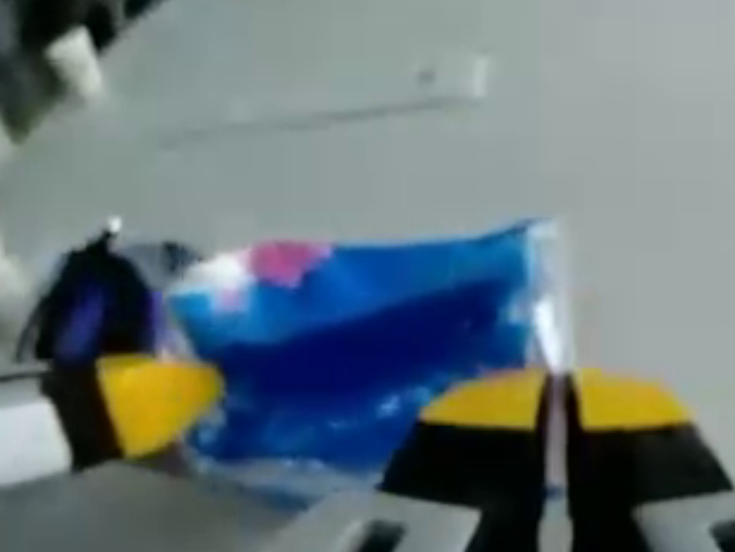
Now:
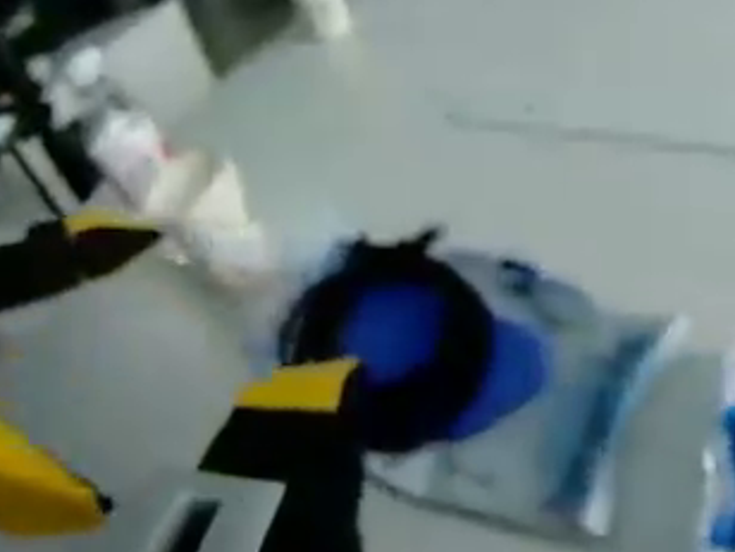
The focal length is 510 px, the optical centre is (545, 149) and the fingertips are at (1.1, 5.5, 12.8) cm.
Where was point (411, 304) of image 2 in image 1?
[99, 296]
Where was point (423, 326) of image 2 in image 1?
[103, 311]
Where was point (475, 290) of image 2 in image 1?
[142, 273]
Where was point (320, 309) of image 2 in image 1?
[50, 316]
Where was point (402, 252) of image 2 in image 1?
[91, 253]
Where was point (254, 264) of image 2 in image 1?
[14, 293]
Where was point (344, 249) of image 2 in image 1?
[62, 263]
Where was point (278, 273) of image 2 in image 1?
[33, 301]
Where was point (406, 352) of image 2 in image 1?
[90, 334]
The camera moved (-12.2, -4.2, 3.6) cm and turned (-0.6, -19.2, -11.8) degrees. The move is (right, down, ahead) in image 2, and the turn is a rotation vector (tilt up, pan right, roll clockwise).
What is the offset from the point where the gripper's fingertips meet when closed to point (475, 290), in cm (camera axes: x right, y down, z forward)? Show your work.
Match in image 1: (142, 273)
Lens distortion: too large to triangulate
Depth by eye ~ 23.5 cm
Right of the camera ~ -3.3 cm
Down from the camera ~ 6.8 cm
From the fingertips = (right, down, depth) - fingertips = (-3.3, 6.8, 23.5) - (1.1, 5.5, 12.8) = (-4.4, 1.3, 10.7) cm
Between the fingers? no
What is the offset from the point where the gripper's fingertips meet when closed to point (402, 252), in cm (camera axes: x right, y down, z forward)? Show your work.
Match in image 1: (91, 253)
Lens distortion: large, but it has little effect on this depth
Corrected for the turn = (91, 253) rotated by (0.6, 19.2, 11.8) degrees = (325, 167)
Shift in y = 167 - 252 = -85 px
Pixels from centre = 167 - 149 = 18 px
Depth = (focal length * move down - pixels from centre * move ahead) / shift = (510 * (-4.2) - 18 * 3.6) / (-85) = (-2142 - 64.8) / (-85) = -2206.8 / (-85) = 26.0 cm
Right of the camera ~ -7.6 cm
Down from the camera ~ 5.5 cm
From the fingertips = (right, down, depth) - fingertips = (-7.6, 5.5, 26.0) - (1.1, 5.5, 12.8) = (-8.7, 0.0, 13.2) cm
Between the fingers? no
